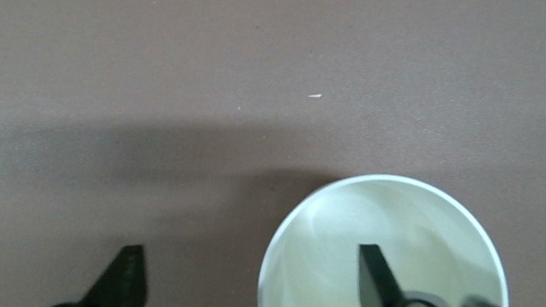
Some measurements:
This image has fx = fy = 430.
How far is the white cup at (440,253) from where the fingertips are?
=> approximately 3.4 inches
